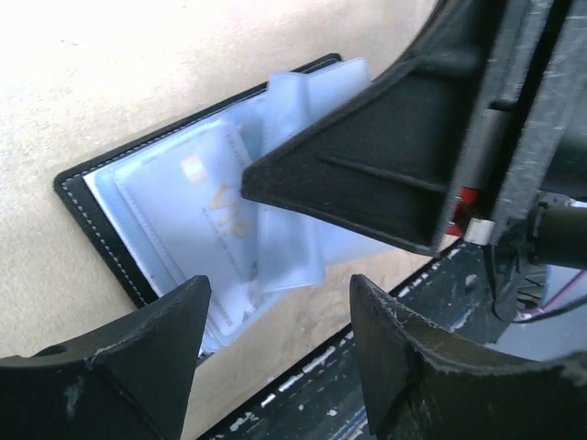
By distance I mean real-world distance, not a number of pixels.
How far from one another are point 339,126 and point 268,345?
0.129 meters

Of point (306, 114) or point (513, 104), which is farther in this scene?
point (306, 114)

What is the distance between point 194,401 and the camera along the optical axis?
176 mm

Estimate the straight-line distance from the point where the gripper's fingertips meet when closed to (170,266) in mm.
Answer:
47

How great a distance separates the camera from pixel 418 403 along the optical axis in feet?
0.227

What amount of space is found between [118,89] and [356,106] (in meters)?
0.094

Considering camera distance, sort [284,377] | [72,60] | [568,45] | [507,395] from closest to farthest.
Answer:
[507,395]
[568,45]
[72,60]
[284,377]

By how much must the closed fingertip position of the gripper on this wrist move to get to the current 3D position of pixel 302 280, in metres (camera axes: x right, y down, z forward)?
(0.010, 0.002, 0.022)

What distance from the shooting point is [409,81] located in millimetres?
116

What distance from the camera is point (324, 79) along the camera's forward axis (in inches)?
7.30

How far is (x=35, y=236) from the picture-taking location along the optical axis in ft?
0.424

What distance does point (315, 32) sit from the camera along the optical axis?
19.5 cm

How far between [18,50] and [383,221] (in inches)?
5.54

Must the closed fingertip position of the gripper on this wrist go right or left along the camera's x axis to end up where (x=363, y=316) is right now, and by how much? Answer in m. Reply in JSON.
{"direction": "right", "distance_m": 0.030}

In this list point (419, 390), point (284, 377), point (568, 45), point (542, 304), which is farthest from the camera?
point (542, 304)

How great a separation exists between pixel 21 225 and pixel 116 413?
9.2cm

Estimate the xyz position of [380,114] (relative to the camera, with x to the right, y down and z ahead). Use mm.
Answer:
(28, -37, 122)

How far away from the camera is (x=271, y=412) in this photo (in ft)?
0.661

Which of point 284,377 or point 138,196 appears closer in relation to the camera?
point 138,196

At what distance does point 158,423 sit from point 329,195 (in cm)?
9.2

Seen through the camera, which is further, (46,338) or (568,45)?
(46,338)

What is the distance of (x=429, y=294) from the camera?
0.287 m

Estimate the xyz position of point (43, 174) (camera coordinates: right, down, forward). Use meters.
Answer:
(-0.093, -0.018, 0.129)

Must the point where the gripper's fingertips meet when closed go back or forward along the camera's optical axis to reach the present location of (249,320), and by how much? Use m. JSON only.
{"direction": "forward", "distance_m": 0.028}

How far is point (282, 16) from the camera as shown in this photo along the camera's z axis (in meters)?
0.182

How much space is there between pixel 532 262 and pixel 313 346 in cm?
28.6

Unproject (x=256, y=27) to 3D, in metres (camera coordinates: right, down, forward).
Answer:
(-0.020, -0.096, 0.173)
